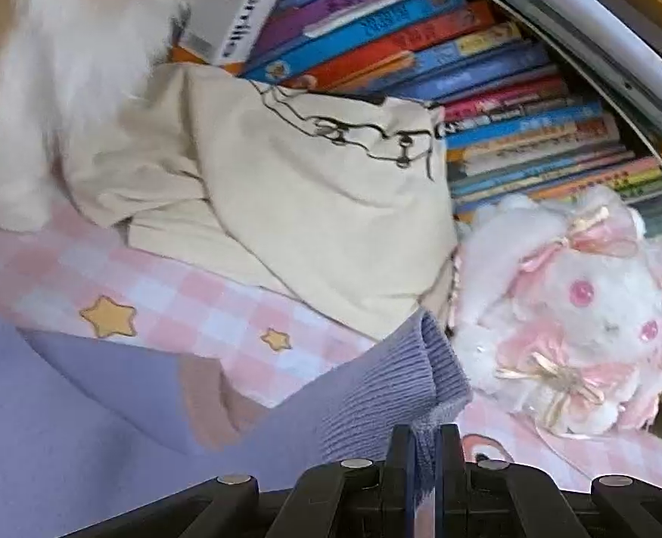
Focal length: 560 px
In this picture, how far from the camera is point (306, 14)? 458 mm
Now find how far point (470, 451) is from point (522, 69). 315 mm
How far away does point (470, 451) sit from the point where this was shot? 363 mm
What depth does the camera see point (496, 53) at? 443 mm
How far is point (522, 69) from me, looking through this camera? 444 mm
depth of point (570, 444) 414 mm
